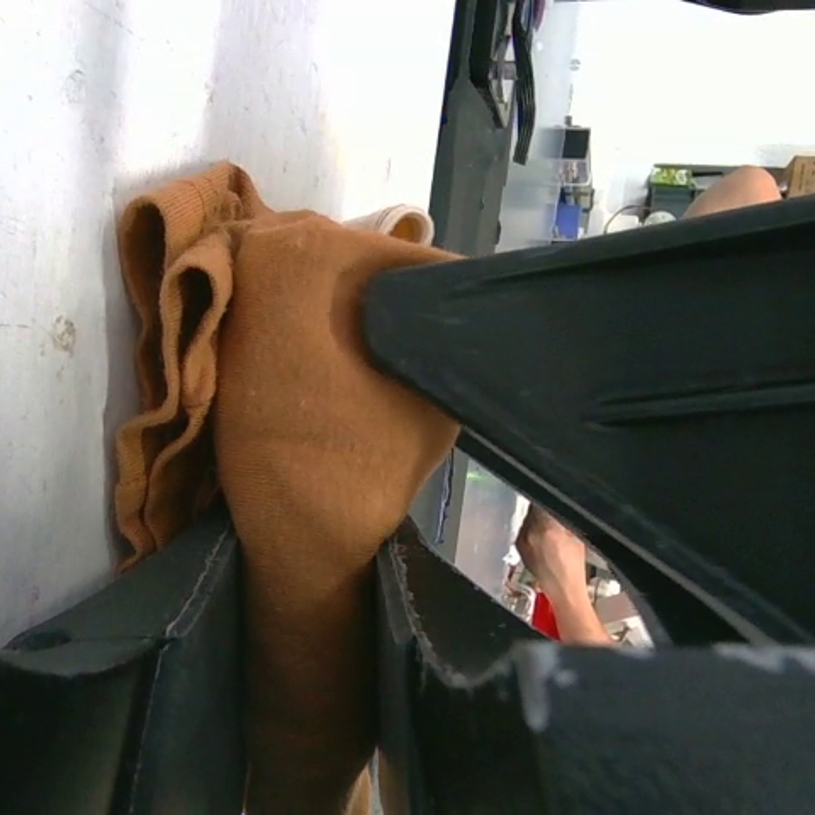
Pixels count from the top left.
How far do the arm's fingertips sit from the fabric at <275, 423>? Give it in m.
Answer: 0.045 meters
